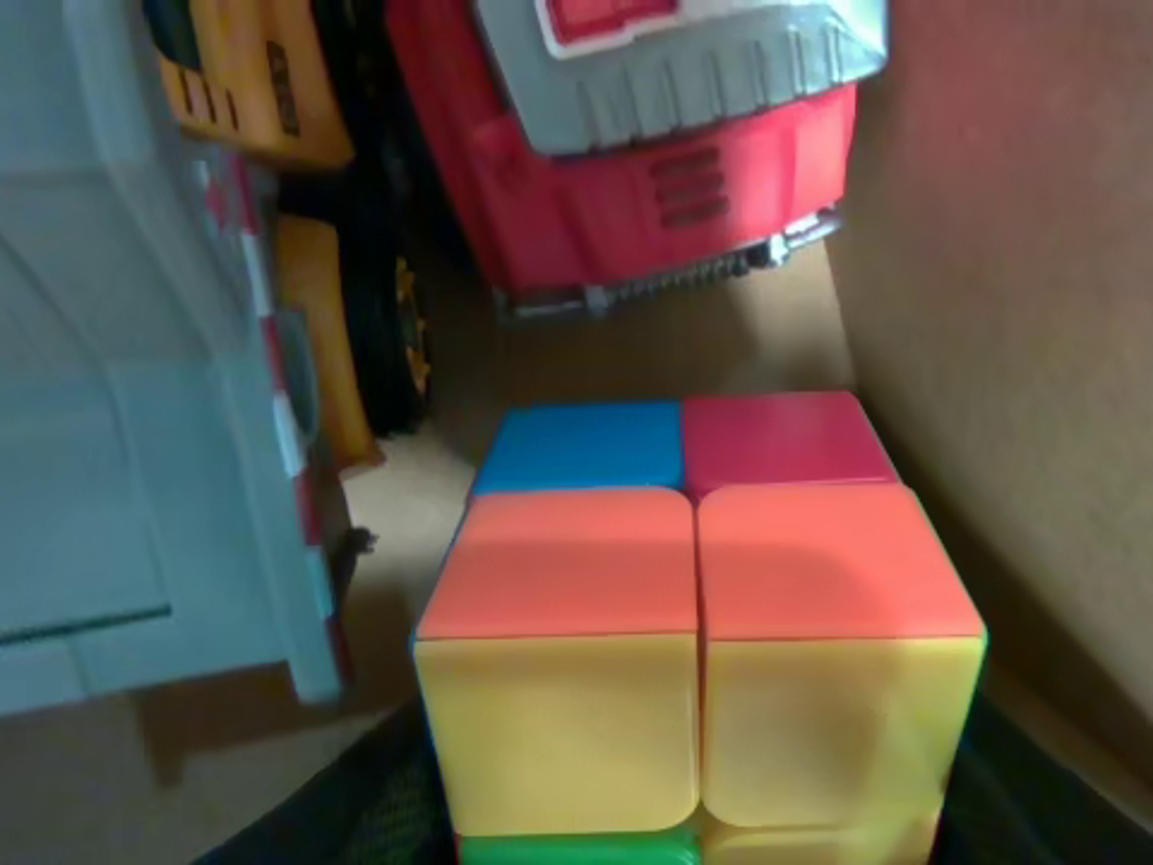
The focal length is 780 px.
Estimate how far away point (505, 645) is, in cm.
6.6
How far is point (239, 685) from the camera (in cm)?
14.1
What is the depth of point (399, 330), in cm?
9.1
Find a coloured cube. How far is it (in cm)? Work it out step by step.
Location: (777, 436)
Edges: (684, 449), (873, 432)
Apparent size = √((873 − 684)² + (449 − 432)²) = 190 px
Actual size ≈ 2.3 cm
Depth = focal length × actual size / apparent size = 780 × 2.3 / 190 = 9.4 cm
